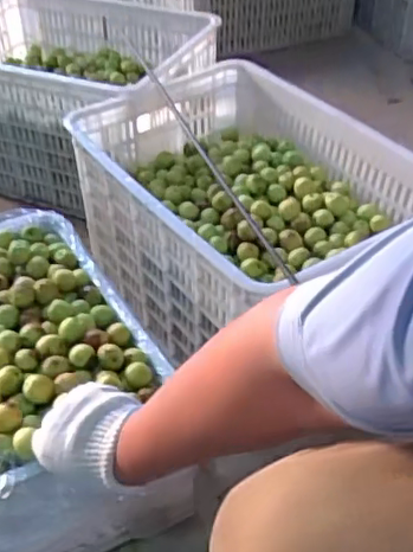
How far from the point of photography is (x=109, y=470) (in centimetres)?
58.1

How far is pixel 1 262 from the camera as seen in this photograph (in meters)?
0.91

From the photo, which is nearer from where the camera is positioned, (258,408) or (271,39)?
(258,408)

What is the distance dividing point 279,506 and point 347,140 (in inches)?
32.42

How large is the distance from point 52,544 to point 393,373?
0.52 metres

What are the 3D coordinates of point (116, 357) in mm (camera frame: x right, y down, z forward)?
(-102, 92, 774)

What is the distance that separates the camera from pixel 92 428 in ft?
1.99

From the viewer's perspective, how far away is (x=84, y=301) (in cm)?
85.5

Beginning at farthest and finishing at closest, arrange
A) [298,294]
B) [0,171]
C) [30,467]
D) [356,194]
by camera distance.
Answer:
1. [0,171]
2. [356,194]
3. [30,467]
4. [298,294]

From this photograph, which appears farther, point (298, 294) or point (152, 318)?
point (152, 318)

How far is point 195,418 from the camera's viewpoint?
448 mm

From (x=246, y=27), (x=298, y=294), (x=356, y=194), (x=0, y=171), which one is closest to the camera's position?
(x=298, y=294)

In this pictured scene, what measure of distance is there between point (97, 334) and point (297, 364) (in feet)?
1.50

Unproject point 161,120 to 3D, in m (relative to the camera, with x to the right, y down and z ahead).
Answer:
(-0.080, -0.271, 1.213)

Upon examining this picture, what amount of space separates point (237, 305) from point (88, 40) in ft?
3.09

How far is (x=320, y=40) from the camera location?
2.15 metres

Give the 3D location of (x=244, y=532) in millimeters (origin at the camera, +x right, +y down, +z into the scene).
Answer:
(20, 134, 358)

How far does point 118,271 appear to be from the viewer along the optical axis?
1.15 meters

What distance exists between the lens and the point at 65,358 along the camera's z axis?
76.4cm

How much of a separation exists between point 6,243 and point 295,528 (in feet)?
2.35

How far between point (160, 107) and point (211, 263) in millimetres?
431

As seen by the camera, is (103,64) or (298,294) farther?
(103,64)

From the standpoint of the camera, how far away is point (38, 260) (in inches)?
35.78
